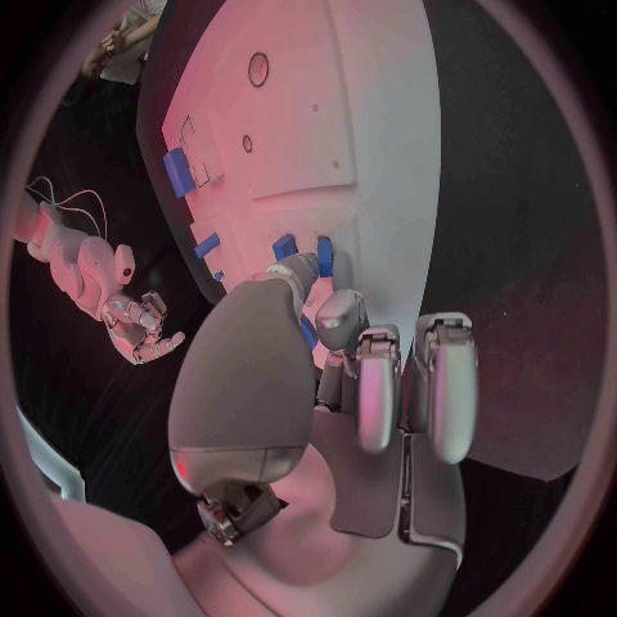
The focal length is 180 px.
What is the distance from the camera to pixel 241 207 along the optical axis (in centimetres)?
17.9

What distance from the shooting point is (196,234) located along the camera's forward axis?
0.943ft

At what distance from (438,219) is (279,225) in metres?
0.130

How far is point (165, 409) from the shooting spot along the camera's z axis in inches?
25.94

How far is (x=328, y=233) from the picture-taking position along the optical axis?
0.420 feet

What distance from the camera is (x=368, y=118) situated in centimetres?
7.4

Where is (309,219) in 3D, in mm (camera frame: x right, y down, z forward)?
(-2, -57, 131)

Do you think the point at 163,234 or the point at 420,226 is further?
the point at 163,234

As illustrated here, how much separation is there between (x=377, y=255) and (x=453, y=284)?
0.062 metres

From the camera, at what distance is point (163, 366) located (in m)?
0.798

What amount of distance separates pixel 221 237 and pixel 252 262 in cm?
6.2

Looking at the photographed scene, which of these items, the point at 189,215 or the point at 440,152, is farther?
the point at 189,215

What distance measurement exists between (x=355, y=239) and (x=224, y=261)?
0.227 metres

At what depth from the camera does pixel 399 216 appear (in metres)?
0.097

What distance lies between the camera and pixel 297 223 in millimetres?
140

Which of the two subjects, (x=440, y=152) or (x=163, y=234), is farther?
(x=163, y=234)

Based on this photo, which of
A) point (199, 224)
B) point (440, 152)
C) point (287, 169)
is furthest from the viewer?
point (199, 224)

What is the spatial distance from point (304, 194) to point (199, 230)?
0.816 feet

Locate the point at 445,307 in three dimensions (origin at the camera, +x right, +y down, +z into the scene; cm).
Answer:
(10.4, -0.1, 11.1)

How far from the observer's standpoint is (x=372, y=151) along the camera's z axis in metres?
0.084

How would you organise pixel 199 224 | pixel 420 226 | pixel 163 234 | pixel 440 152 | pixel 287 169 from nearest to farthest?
pixel 440 152, pixel 420 226, pixel 287 169, pixel 199 224, pixel 163 234

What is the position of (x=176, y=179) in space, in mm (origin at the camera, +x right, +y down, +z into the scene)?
(-198, -153, 185)
